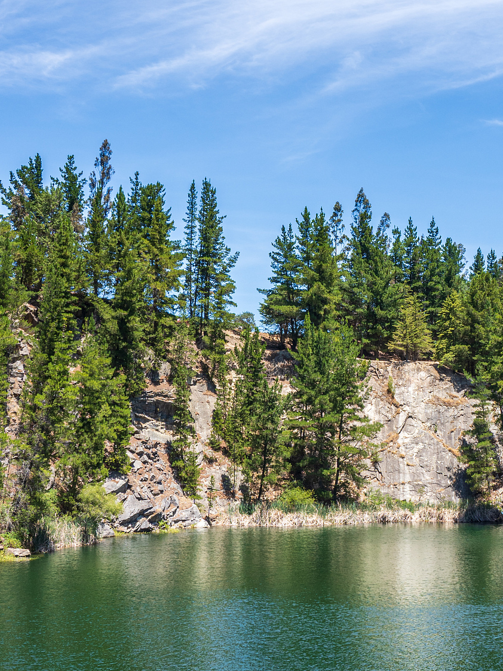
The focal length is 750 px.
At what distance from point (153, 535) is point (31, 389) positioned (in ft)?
57.7

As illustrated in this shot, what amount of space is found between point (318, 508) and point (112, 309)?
28416 mm

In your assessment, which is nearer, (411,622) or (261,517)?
(411,622)

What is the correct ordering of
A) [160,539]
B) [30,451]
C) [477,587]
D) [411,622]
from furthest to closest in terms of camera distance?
[160,539] → [30,451] → [477,587] → [411,622]

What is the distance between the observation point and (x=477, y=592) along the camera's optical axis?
3767cm

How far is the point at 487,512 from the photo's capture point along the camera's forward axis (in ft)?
256

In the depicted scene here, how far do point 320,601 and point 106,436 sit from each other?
31.8m

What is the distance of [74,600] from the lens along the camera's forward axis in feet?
118

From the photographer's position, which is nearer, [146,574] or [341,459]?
[146,574]

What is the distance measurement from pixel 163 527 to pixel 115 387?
43.7 feet

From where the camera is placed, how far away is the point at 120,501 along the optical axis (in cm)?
6420

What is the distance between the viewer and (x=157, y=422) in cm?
7822

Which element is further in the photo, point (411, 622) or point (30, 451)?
point (30, 451)

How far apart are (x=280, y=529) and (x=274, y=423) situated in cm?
1141

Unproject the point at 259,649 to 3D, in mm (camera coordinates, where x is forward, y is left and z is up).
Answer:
(27477, -334, -11287)

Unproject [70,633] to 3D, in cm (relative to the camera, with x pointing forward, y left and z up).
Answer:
(2980, 685, -1137)

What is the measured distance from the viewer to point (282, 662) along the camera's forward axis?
25.9 meters

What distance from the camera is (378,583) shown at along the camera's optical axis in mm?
40545

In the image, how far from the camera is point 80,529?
2294 inches

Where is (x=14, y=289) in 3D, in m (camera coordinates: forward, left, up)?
(69.90, 21.29, 4.19)

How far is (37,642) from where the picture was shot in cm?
2835

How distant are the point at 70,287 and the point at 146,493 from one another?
22.2 metres

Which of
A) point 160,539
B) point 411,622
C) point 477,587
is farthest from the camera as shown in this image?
point 160,539
